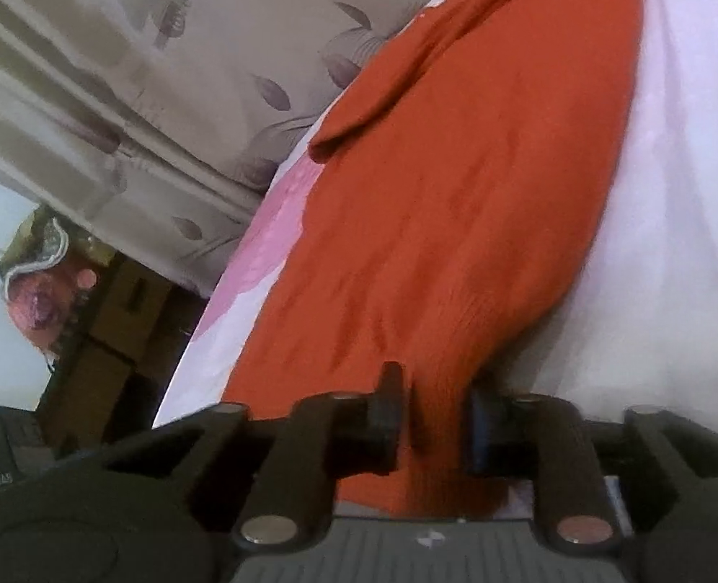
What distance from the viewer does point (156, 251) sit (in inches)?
50.81

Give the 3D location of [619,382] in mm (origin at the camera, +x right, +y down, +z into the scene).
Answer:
(62, 23, 118)

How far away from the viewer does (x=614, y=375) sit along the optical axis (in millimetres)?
120

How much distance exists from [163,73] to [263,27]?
22.2 cm

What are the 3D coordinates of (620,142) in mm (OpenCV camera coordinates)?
(81, -46, 149)

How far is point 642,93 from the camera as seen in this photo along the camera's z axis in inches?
6.17

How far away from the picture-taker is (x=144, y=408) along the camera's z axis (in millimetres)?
1247

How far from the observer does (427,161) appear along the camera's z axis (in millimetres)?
303

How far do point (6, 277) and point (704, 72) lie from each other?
1542 mm

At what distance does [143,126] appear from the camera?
90.7 centimetres

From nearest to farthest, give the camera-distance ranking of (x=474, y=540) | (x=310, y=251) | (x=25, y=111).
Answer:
(x=474, y=540) < (x=310, y=251) < (x=25, y=111)

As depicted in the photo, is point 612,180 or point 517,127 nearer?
point 612,180

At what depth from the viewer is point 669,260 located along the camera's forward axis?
12.0 cm

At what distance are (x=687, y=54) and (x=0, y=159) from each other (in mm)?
1473

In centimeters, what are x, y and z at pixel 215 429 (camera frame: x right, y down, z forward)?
(-2.4, 2.3, 8.5)

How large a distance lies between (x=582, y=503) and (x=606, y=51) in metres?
0.193

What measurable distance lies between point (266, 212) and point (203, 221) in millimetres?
520

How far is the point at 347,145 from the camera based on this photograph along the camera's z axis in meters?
0.490

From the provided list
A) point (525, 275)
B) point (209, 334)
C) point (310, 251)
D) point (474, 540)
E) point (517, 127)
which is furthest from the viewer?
point (209, 334)

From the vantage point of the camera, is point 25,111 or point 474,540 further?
point 25,111

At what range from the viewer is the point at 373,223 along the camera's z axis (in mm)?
326

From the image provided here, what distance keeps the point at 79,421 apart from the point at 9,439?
93.8 centimetres

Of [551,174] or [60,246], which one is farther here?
[60,246]
